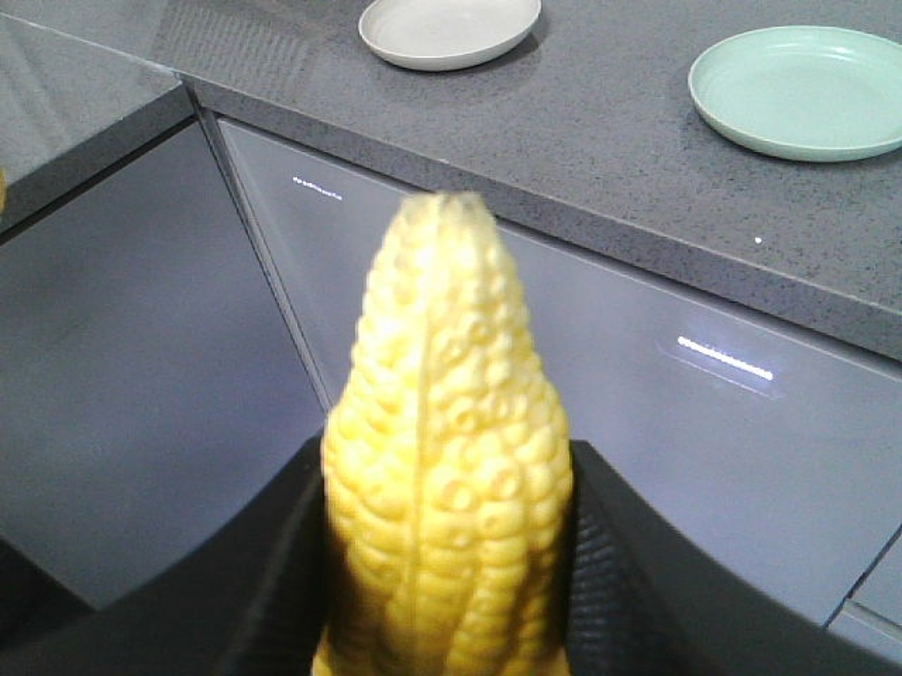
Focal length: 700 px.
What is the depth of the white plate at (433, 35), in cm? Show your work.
Physical size ≈ 18.4 cm
Edge pixels: (361, 35), (526, 35)
Size in the image = 526 - 361 = 165 px
Depth = focal length * physical size / size in the image = 700 * 18.4 / 165 = 78.1 cm
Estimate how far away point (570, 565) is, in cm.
10.3
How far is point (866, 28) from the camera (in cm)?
72.5
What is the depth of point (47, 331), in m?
0.765
